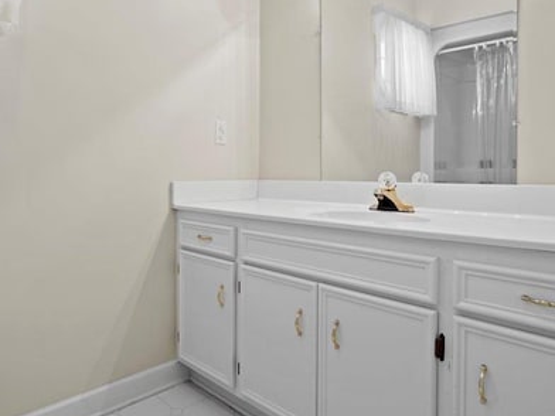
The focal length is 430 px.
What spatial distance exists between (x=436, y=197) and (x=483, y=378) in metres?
0.79

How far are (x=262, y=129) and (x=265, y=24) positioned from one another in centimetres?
56

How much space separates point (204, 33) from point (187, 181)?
72 cm

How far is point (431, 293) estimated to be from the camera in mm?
1180

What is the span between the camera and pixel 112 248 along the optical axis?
5.64 ft

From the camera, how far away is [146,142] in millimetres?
1787

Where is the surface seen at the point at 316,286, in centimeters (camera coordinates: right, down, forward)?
(12, 25, 143)

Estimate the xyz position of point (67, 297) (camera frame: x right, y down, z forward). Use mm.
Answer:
(-804, 342, 1595)

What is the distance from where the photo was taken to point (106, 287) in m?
1.72

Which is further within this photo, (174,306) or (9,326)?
(174,306)

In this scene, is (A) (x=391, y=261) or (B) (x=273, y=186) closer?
(A) (x=391, y=261)

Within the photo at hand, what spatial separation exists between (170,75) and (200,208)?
2.02ft

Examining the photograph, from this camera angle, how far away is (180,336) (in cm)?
197

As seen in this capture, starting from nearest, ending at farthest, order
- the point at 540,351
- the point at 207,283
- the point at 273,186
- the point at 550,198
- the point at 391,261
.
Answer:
1. the point at 540,351
2. the point at 391,261
3. the point at 550,198
4. the point at 207,283
5. the point at 273,186

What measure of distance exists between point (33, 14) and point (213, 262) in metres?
1.15

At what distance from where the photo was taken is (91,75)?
1588 mm

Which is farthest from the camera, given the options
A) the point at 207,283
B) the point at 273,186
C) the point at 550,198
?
the point at 273,186

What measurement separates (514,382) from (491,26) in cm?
116

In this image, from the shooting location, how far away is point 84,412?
1672 millimetres

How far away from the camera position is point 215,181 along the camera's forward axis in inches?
82.4

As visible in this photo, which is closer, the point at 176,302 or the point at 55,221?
the point at 55,221

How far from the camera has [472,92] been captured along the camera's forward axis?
5.34 feet

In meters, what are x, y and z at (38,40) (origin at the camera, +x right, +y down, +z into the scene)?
(-0.86, -0.60, 1.43)
